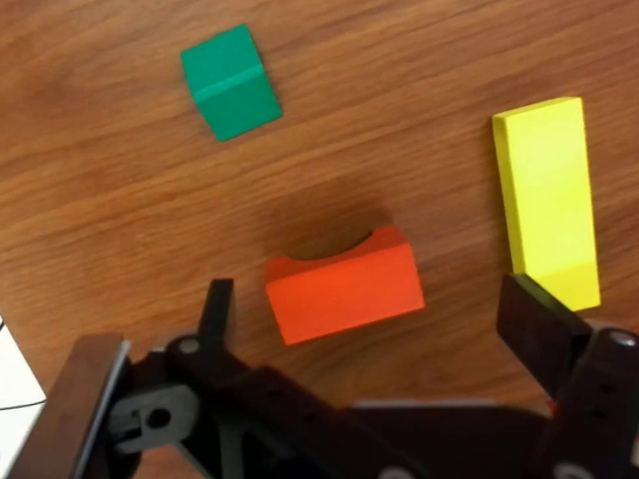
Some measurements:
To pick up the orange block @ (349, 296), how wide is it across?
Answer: It measures about 3.2 centimeters.
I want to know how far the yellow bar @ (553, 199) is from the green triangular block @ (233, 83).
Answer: 13.6 centimeters or so.
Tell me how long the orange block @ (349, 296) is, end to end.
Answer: It measures roughly 6.1 centimeters.
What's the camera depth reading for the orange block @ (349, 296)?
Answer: I'd say 20.0 centimeters.
